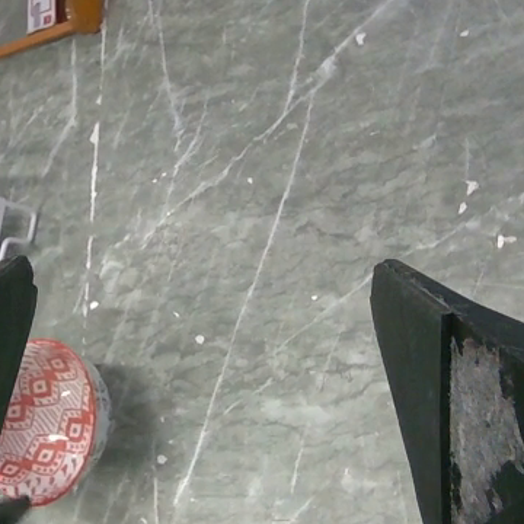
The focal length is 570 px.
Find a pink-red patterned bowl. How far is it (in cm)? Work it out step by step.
Location: (56, 430)
Edges: (34, 504), (77, 356)
Span in the image = sqrt((77 - 34)**2 + (504 - 356)**2) = 154 px
Actual span ~ 10.3 cm
Distance from the camera = focal length * actual span / span in the image = 570 * 10.3 / 154 = 38.1 cm
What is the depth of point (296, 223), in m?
0.434
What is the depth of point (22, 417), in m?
0.410
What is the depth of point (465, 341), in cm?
9.5
